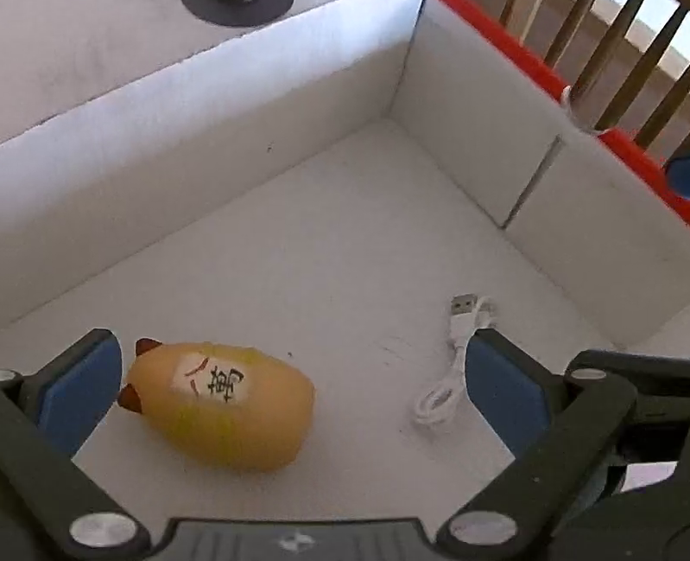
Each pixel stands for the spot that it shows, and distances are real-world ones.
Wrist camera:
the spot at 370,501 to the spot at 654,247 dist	0.172 metres
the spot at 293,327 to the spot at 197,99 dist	0.116 metres
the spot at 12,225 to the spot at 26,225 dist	0.006 metres
